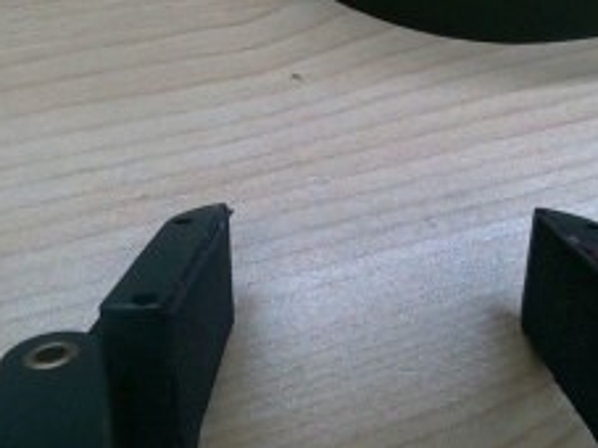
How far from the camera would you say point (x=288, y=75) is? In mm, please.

About 138mm

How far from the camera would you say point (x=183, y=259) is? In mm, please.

About 77mm

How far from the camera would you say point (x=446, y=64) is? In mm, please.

About 139mm

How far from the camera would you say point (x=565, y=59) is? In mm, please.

About 139mm

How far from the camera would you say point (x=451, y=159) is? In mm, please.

About 125mm

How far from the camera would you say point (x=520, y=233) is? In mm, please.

About 115mm

